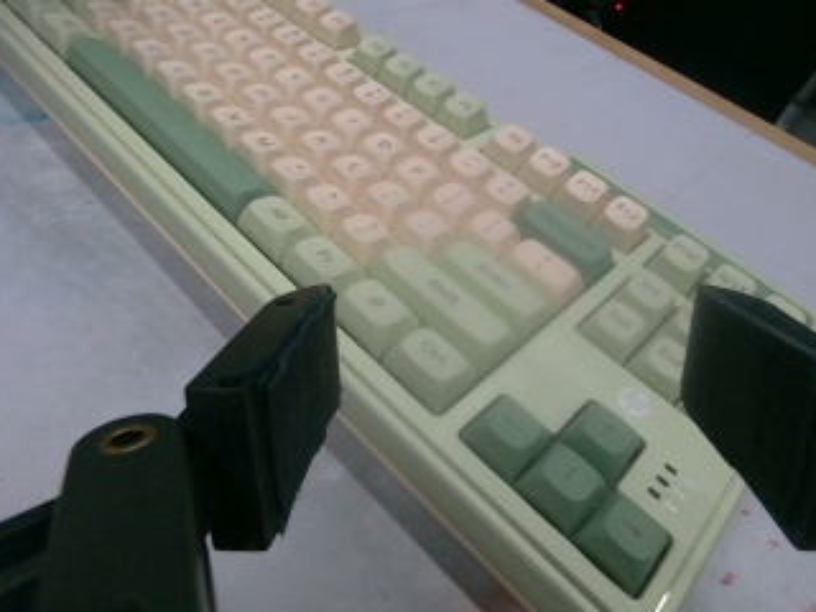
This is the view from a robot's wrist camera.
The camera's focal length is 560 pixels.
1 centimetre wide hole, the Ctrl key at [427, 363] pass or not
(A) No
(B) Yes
A
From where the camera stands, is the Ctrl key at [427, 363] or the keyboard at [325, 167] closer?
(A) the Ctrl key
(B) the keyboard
A
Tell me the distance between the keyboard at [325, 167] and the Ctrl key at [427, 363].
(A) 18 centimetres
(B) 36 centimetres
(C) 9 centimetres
C
